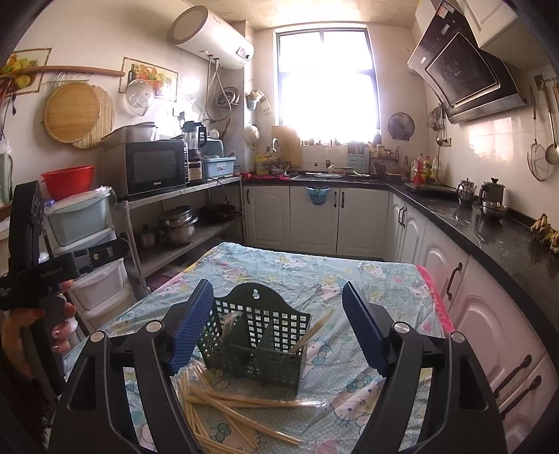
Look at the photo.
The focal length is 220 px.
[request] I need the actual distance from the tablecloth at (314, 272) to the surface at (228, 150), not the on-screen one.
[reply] 1.79 meters
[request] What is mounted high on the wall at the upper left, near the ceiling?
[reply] A white water heater tank
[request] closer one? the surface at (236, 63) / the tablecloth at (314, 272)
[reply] the tablecloth at (314, 272)
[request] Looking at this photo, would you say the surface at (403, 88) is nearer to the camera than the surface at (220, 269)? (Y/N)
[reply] N
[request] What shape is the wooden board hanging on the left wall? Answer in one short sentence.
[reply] The wooden board is round.
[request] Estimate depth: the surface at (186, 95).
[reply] 1.47 meters
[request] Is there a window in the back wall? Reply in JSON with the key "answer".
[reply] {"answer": "yes"}
